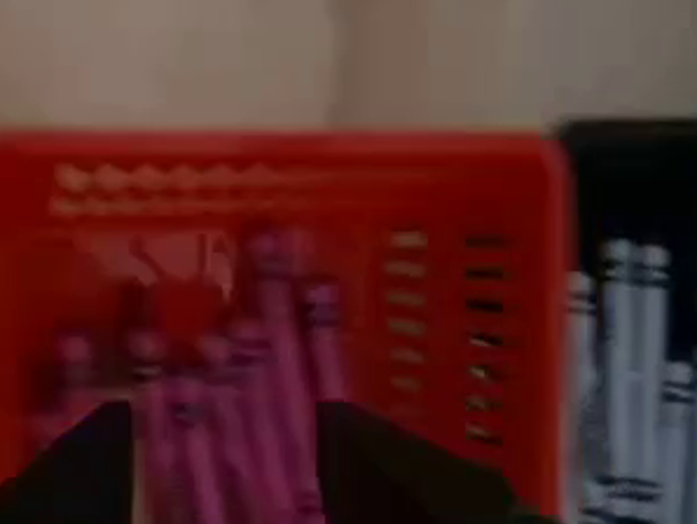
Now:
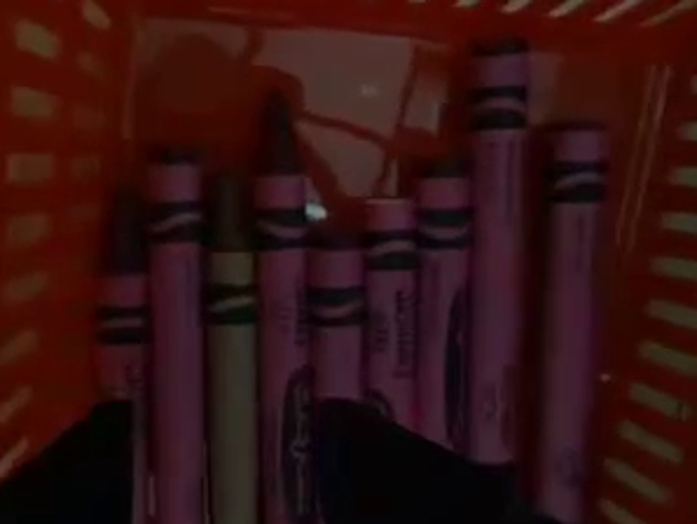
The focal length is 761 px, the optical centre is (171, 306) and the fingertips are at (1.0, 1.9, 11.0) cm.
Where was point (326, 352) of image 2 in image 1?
[191, 446]
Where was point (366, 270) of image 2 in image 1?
[206, 387]
